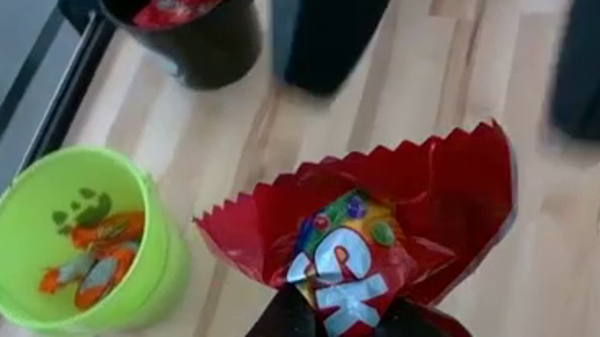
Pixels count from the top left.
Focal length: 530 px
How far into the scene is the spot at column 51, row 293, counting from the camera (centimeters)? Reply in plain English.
From where the picture was taken, the spot at column 51, row 293 is about 43.8 centimeters away.
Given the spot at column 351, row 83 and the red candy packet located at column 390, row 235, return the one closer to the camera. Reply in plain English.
In this photo, of the spot at column 351, row 83 and the red candy packet located at column 390, row 235, the one closer to the camera is the red candy packet located at column 390, row 235.
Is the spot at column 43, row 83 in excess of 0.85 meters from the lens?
yes
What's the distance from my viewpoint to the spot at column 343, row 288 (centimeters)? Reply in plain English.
The z-distance from the camera to the spot at column 343, row 288 is 8.7 centimeters.
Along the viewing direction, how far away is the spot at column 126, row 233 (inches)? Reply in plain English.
In this image, the depth of the spot at column 126, row 233 is roughly 19.2 inches.
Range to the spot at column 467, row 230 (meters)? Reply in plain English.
The spot at column 467, row 230 is at a depth of 0.091 meters.
